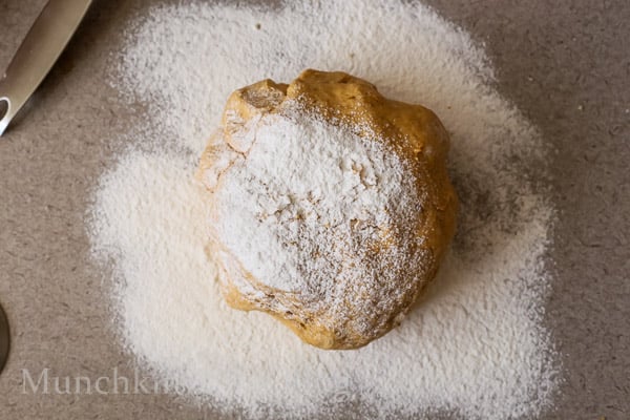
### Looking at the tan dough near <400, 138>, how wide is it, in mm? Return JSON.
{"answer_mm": 174}

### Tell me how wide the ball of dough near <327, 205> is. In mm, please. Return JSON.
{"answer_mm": 169}

